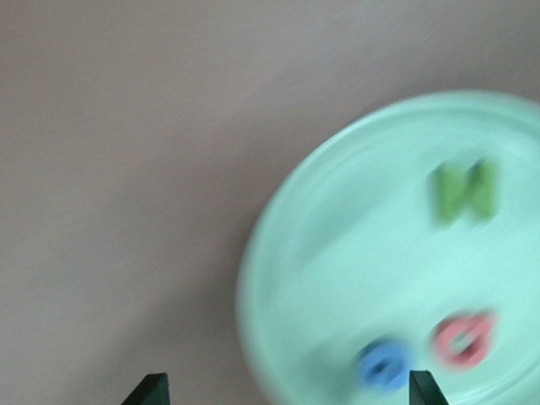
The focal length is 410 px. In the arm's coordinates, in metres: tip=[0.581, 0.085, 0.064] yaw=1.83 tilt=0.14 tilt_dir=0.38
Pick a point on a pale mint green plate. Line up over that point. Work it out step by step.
Pale mint green plate: at (352, 263)
Spot straight below the gripper: (293, 313)
Offset right in the picture ≈ 0.032 m
Offset up in the picture ≈ 0.027 m
Picture right, in the arm's axes = (cos(yaw), sin(yaw)) = (cos(1.83), sin(1.83)) = (-0.256, 0.967)
Picture up, in the arm's axes = (-sin(yaw), cos(yaw)) = (-0.967, -0.256)
Move = offset right · picture right + offset up · picture up = 0.032 · (-0.256, 0.967) + 0.027 · (-0.967, -0.256) = (-0.034, 0.024) m
New position = tip + move = (0.581, 0.085) + (-0.034, 0.024) = (0.547, 0.109) m
Distance to move = √((-0.034)² + 0.024²) = 0.042 m
Lined up before moving (within 0.02 m)? 0.042 ≥ 0.02, so no
